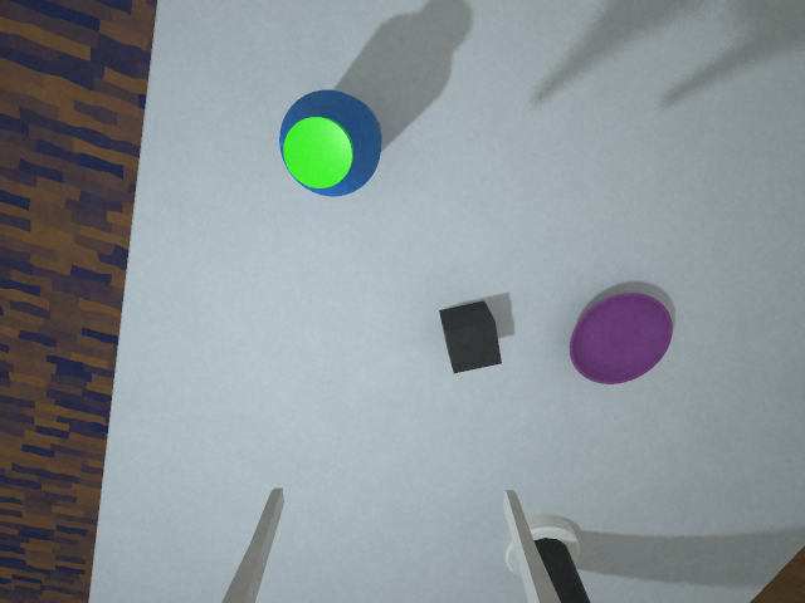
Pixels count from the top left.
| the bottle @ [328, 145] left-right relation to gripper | Left. |
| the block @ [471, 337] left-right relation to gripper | Right. |
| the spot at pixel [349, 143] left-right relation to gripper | Left. |
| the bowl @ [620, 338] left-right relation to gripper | Right. |
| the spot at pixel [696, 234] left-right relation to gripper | Right. |
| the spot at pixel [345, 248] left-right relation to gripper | Left. |
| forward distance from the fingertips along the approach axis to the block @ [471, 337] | 24.3 cm. |
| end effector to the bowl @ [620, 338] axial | 28.9 cm. |
